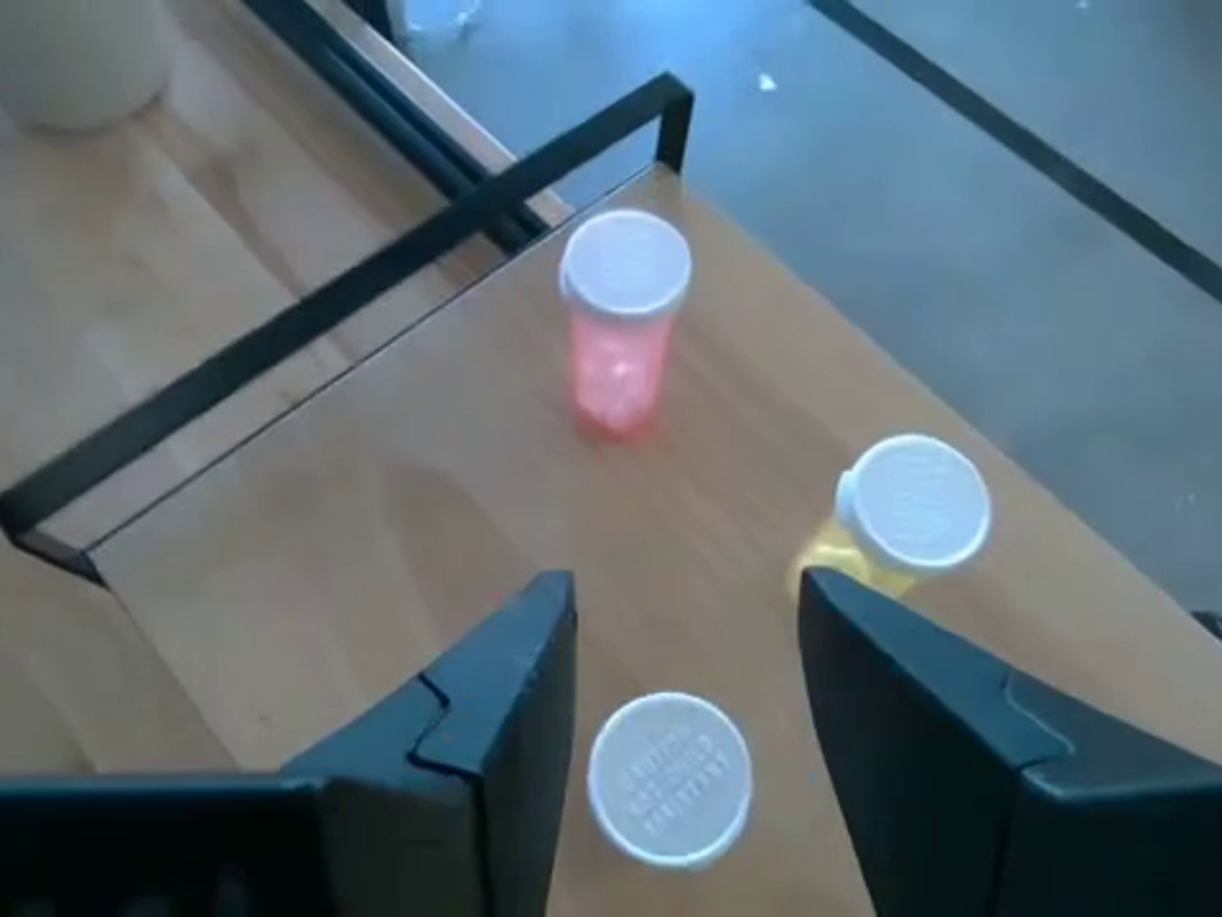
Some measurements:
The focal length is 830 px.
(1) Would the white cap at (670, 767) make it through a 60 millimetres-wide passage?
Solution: yes
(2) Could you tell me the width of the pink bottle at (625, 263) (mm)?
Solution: Something like 23 millimetres.
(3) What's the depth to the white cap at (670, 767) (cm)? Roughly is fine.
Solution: The white cap at (670, 767) sits about 13 centimetres away.
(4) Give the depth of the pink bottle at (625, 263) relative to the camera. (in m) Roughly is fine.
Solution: Somewhere near 0.17 metres.
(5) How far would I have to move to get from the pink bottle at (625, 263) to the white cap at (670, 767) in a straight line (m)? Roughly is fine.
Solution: Around 0.10 metres.
